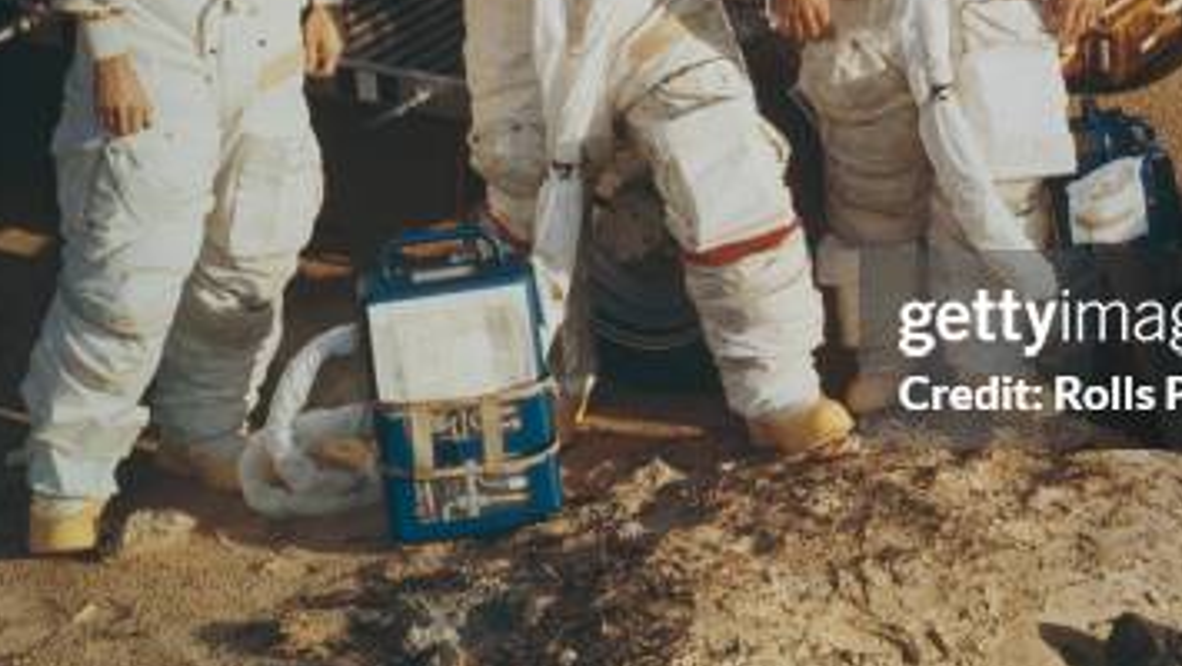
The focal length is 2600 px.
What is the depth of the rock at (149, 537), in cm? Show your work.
Opposite edges: (105, 534), (195, 534)
Actual span ≈ 20.1 cm
Span in pixels = 195 − 105 = 90 px
Distance = focal length × actual span / span in pixels = 2600 × 20.1 / 90 = 580.7 cm
